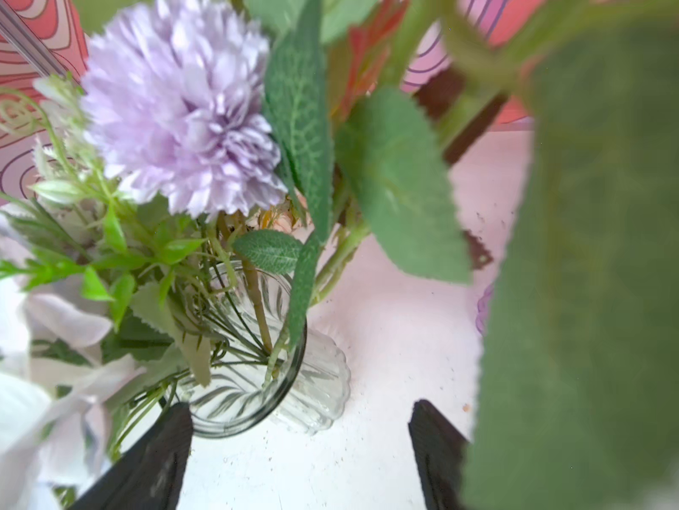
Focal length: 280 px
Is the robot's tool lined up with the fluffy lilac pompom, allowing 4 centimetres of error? no
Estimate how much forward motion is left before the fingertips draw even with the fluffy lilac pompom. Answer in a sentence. The fluffy lilac pompom lies ahead of the gripper tips, along the gripper axis, by 1.2 centimetres.
